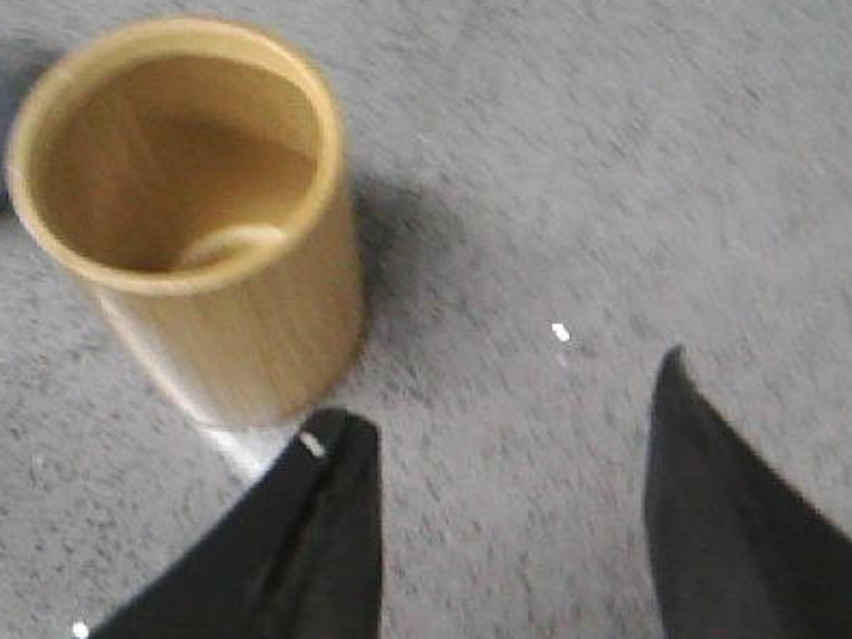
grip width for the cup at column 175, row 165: 0.077 metres.
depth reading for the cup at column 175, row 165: 0.339 metres.
